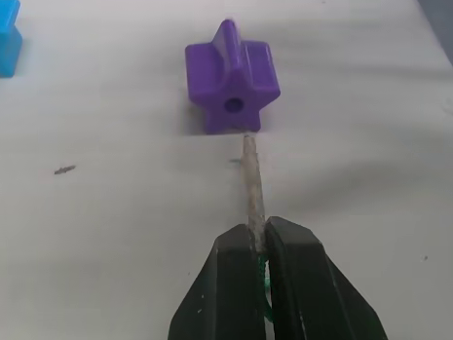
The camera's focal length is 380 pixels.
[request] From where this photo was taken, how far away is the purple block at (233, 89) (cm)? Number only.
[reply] 13.3
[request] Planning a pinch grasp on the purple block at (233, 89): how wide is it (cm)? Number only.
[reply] 3.3
